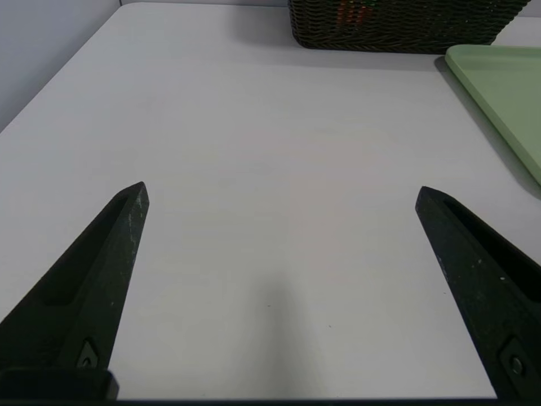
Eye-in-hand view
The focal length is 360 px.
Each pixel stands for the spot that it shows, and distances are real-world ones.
Query: Next, the distance between the point at <358, 80> and the point at <517, 368>. Round it.
Result: 0.35 m
Query: Does the point at <202, 187> or the point at <517, 368> sit farther from the camera?
Result: the point at <202, 187>
Query: Between the point at <175, 170> and the point at <138, 142>, what's the distance? Round it.
Result: 0.05 m
